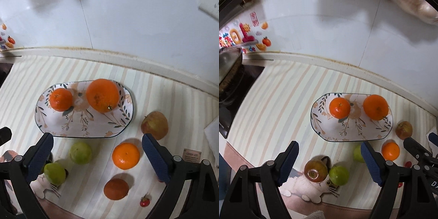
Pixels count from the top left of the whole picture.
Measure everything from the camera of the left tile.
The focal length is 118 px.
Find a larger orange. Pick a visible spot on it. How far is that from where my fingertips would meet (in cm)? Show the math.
Where the fingertips would meet: pixel (98, 133), depth ≈ 12.9 cm
Larger orange: pixel (102, 95), depth ≈ 24.7 cm
Forward = object depth - fingertip depth = 24.7 - 12.9 = 11.8 cm
Right of the fingertips ≈ 1.1 cm
Down from the fingertips ≈ -5.0 cm
Distance = √(forward² + right² + down²) = √(11.8² + 1.1² + (-5.0)²) = 12.9 cm
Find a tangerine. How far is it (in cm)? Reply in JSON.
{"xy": [125, 155], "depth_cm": 21.9}
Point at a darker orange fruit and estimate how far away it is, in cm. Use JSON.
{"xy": [116, 189], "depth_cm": 19.0}
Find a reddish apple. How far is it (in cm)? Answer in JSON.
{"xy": [155, 124], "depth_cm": 22.2}
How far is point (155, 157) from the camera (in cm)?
8.0
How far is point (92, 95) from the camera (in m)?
0.26
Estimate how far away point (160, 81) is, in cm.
32.5
